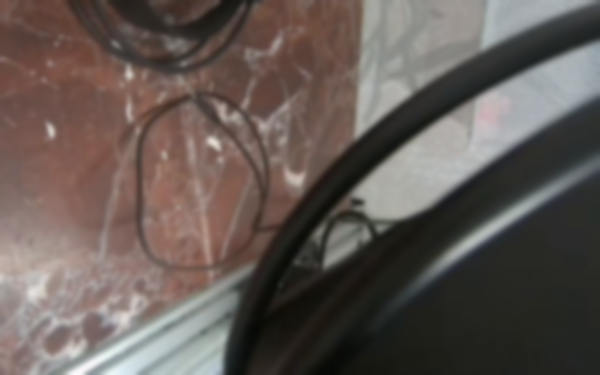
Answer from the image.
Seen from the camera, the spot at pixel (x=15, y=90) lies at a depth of 10.4 inches.
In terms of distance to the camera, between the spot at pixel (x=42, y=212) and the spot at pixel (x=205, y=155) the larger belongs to the spot at pixel (x=205, y=155).
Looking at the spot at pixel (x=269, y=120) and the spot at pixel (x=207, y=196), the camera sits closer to the spot at pixel (x=207, y=196).
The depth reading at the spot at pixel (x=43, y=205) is 11.6 inches.
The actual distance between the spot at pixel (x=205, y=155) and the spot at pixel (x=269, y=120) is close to 4.9 inches.
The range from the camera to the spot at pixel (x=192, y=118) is 16.7 inches.
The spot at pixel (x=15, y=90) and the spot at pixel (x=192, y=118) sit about 7.1 inches from each other.
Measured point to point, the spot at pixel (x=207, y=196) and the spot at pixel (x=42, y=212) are 7.4 inches apart.
